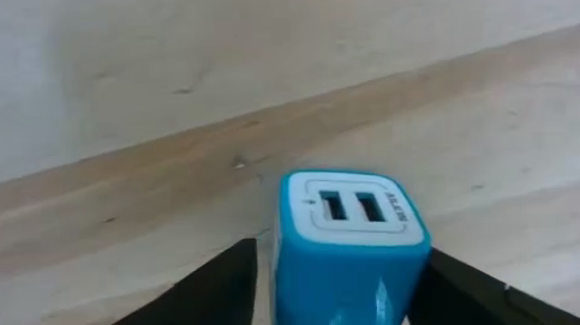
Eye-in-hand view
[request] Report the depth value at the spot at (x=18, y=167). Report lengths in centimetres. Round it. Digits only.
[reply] 9
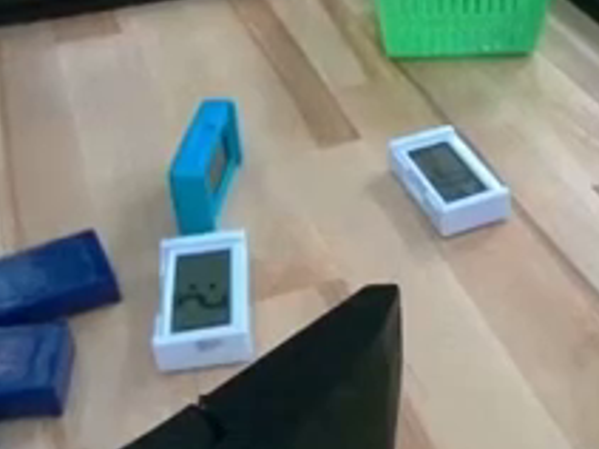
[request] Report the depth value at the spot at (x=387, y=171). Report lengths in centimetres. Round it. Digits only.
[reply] 46
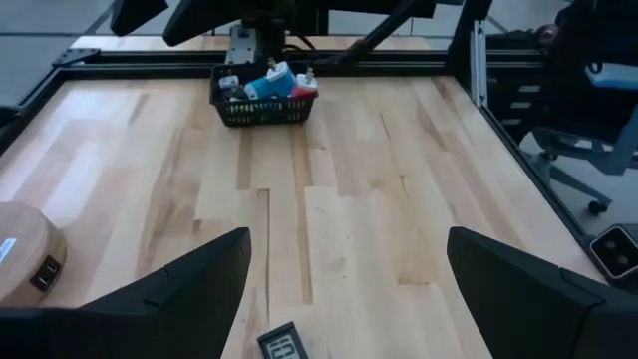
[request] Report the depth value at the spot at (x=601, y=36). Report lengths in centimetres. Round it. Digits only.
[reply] 62
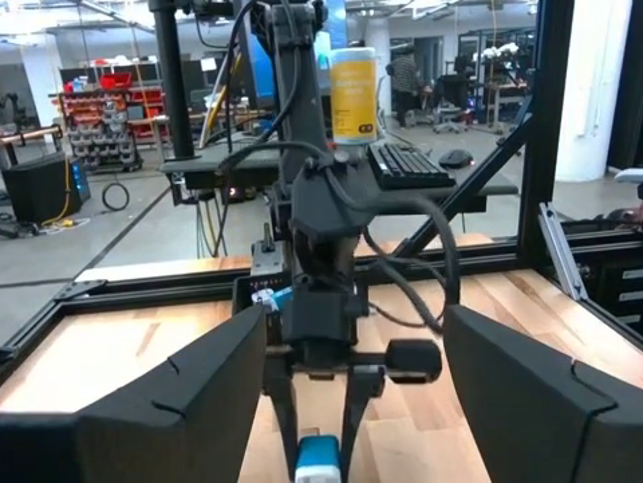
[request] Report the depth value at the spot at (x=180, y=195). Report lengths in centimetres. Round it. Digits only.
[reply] 106
